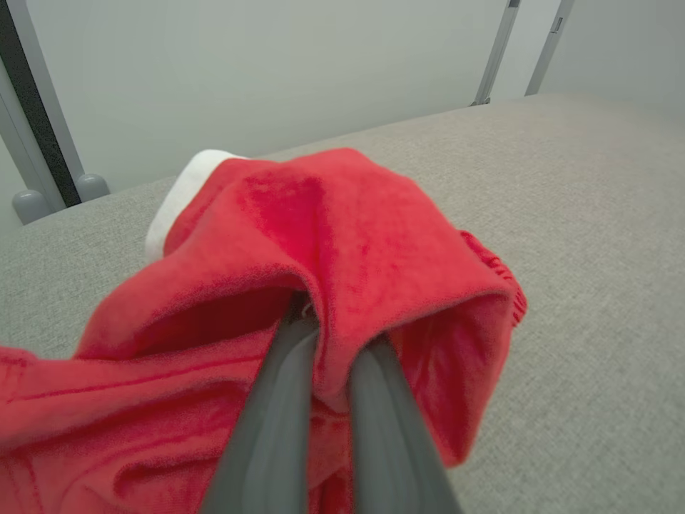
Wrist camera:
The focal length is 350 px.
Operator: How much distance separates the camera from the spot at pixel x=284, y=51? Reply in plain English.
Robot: The photo places the spot at pixel x=284, y=51 at a depth of 58.7 centimeters.
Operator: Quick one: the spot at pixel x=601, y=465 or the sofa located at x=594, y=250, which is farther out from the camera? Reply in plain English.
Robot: Checking the sofa located at x=594, y=250 against the spot at pixel x=601, y=465, the farther from the camera turns out to be the sofa located at x=594, y=250.
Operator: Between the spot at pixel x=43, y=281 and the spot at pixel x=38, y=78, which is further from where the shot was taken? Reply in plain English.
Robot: Depth comparison of the spot at pixel x=38, y=78 and the spot at pixel x=43, y=281: the farther is the spot at pixel x=38, y=78.
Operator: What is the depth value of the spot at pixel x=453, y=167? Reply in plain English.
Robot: The spot at pixel x=453, y=167 lies at roughly 32.9 centimeters from the camera.
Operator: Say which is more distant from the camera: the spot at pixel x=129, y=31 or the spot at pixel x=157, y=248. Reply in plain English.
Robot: Ranking the spot at pixel x=129, y=31 and the spot at pixel x=157, y=248 by depth, the farther comes out as the spot at pixel x=129, y=31.
